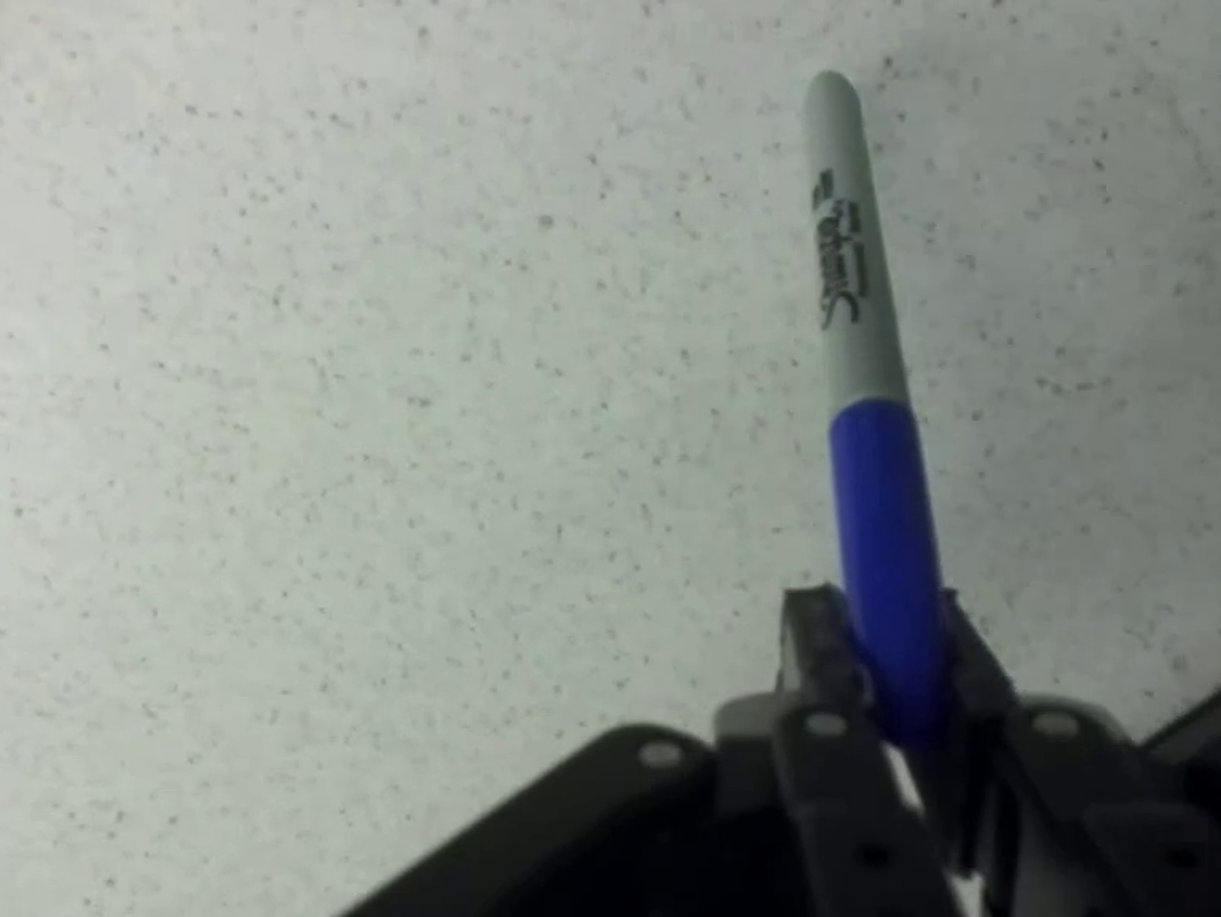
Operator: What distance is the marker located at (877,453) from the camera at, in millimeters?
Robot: 165 millimeters
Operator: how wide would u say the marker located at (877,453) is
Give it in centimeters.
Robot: 1.1 centimeters
